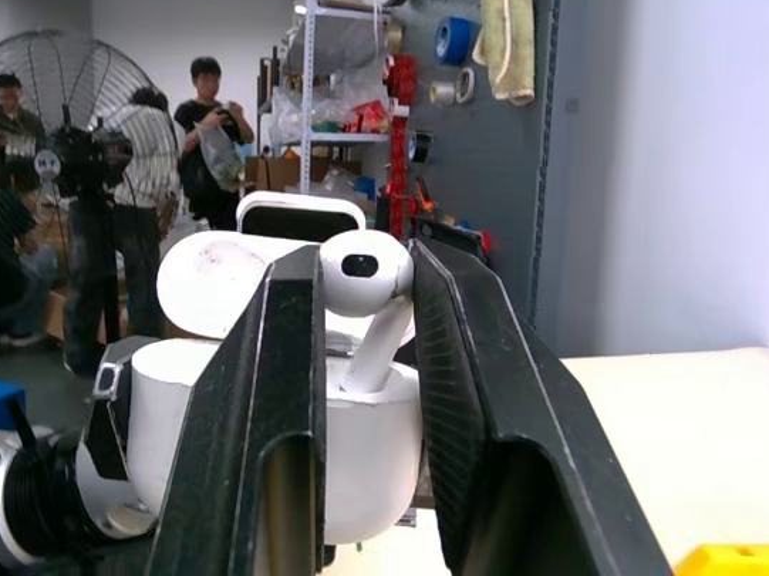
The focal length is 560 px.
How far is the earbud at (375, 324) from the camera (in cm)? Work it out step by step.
Real span ~ 2.9 cm
Endpoints: (362, 230), (384, 384)
Span in pixels = sqrt((384 - 362)**2 + (384 - 230)**2) = 156 px
Depth = focal length * real span / span in pixels = 560 * 2.9 / 156 = 10.4 cm
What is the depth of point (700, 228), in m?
0.90
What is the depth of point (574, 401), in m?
0.06
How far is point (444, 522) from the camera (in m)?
0.07
